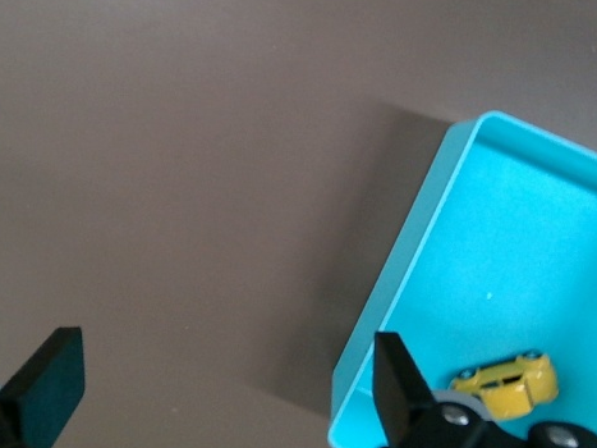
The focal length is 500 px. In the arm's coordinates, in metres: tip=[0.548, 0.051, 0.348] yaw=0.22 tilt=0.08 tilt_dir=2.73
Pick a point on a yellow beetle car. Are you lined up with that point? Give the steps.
Yellow beetle car: pixel (522, 383)
Going straight down, the gripper lands at: (273, 196)
Offset right in the picture ≈ 0.243 m
Offset up in the picture ≈ -0.182 m
Picture right, in the arm's axes = (cos(yaw), sin(yaw)) = (cos(0.22), sin(0.22)) = (0.976, 0.218)
Picture up, in the arm's axes = (-sin(yaw), cos(yaw)) = (-0.218, 0.976)
Move = offset right × picture right + offset up × picture up = 0.243 × (0.976, 0.218) + (-0.182) × (-0.218, 0.976) = (0.277, -0.125) m
New position = tip + move = (0.548, 0.051) + (0.277, -0.125) = (0.825, -0.074) m
Distance to move = √(0.277² + (-0.125)²) = 0.304 m
Lined up (within 0.02 m)? 0.304 ≥ 0.02, so no
